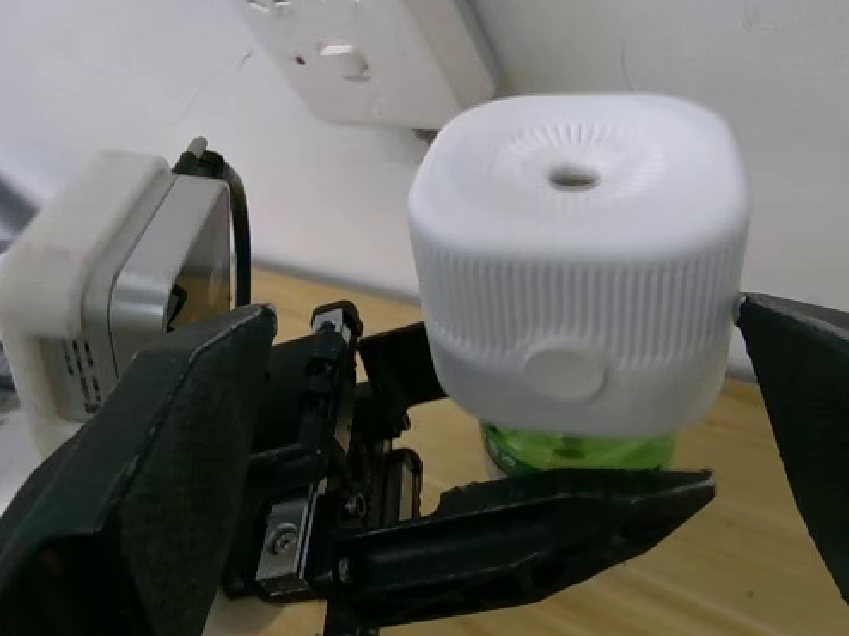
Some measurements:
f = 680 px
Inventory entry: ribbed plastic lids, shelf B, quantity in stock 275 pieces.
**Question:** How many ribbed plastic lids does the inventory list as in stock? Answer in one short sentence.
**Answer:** The inventory lists 275 pieces in stock.

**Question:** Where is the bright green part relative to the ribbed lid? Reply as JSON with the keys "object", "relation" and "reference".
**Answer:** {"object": "bright green part", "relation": "under", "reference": "ribbed lid"}

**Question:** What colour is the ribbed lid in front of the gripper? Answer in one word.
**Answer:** White

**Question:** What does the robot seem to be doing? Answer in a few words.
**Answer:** Reaching to grasp a container

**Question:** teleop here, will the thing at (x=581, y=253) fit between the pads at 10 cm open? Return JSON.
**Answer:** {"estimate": true}

